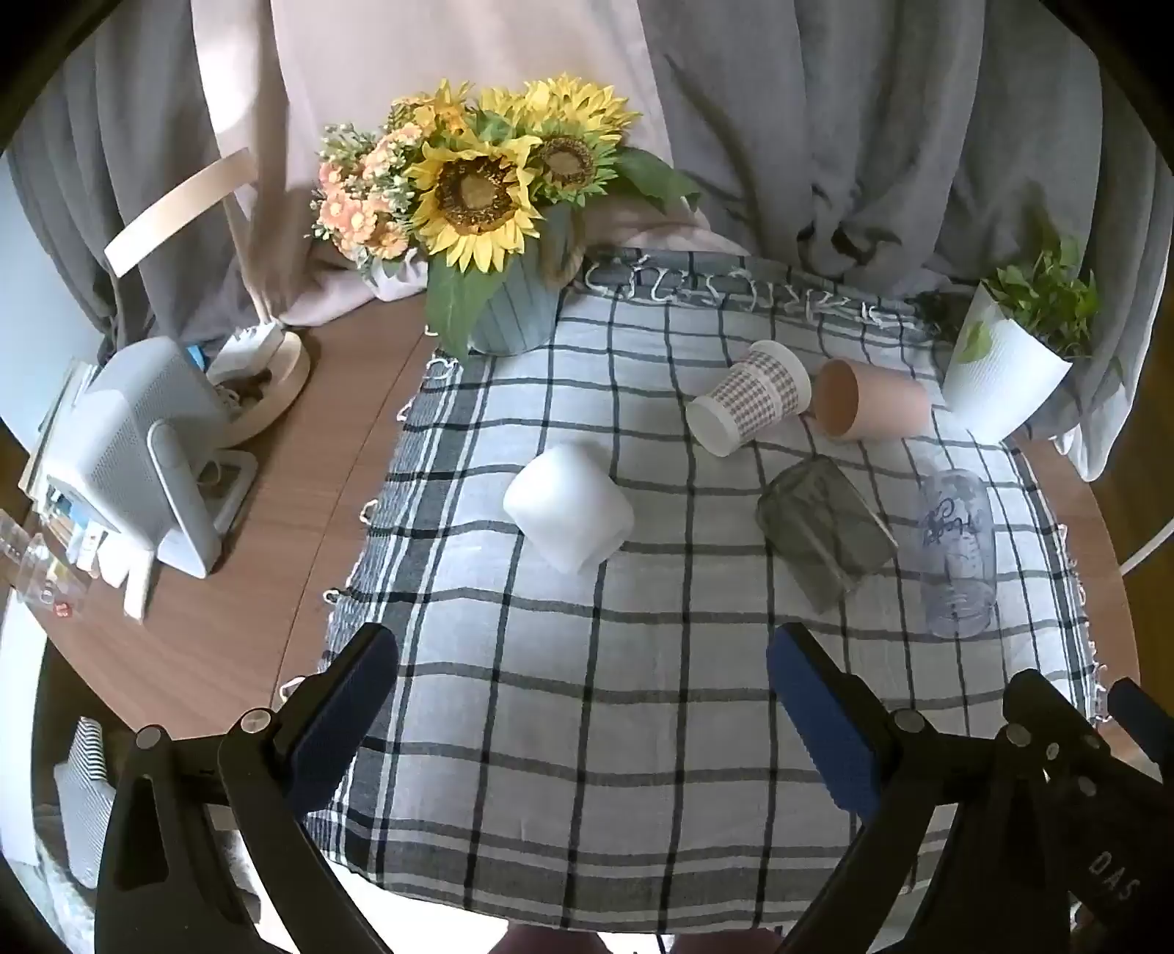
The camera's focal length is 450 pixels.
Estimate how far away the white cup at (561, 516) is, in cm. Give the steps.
Actual span ≈ 6.4 cm
Opposite edges: (531, 543), (607, 476)
Span in the image = sqrt((607 - 531)^2 + (543 - 476)^2) = 101 px
Depth = focal length * actual span / span in the image = 450 * 6.4 / 101 = 28.5 cm
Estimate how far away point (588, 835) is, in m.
0.211
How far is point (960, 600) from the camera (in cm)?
22.3
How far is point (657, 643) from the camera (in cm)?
27.7
